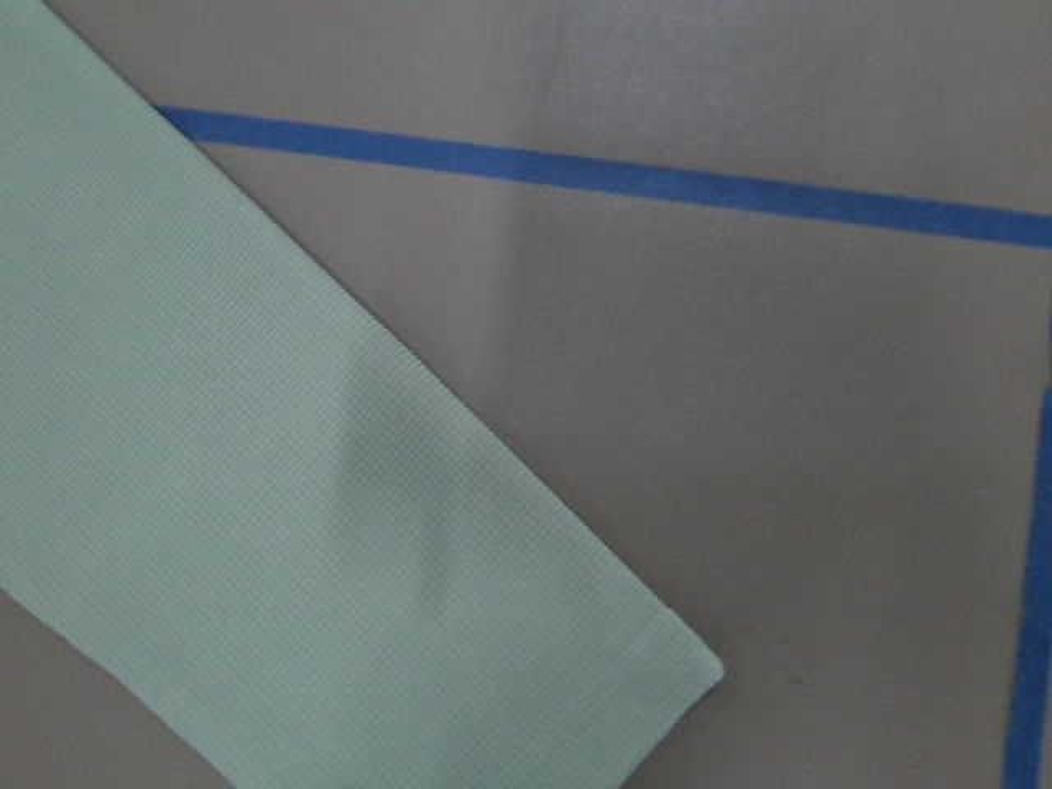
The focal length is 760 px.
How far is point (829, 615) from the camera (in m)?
0.217
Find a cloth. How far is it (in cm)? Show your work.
Position in the image: (257, 513)
Edge pixels: (74, 643), (377, 323)
Span in pixels = sqrt((377 - 74)**2 + (643 - 323)**2) = 441 px
True span ~ 13.4 cm
Depth = focal length * true span / span in pixels = 760 * 13.4 / 441 = 23.1 cm
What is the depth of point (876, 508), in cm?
21.8
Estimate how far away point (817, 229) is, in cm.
22.6
